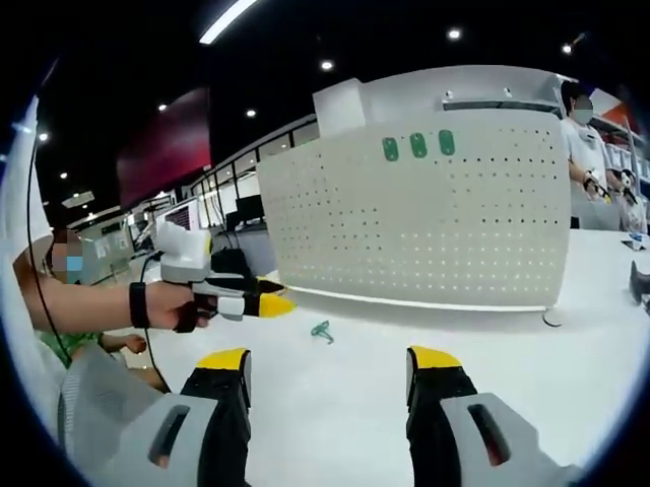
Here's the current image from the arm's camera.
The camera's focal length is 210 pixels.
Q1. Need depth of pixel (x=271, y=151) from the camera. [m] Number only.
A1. 4.073

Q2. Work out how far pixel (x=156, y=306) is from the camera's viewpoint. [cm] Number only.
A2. 19.6

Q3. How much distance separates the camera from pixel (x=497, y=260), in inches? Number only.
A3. 11.7

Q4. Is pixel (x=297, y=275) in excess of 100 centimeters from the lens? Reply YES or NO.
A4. NO.

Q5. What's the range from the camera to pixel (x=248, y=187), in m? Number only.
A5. 4.688

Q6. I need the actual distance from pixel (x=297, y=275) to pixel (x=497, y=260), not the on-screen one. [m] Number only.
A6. 0.485

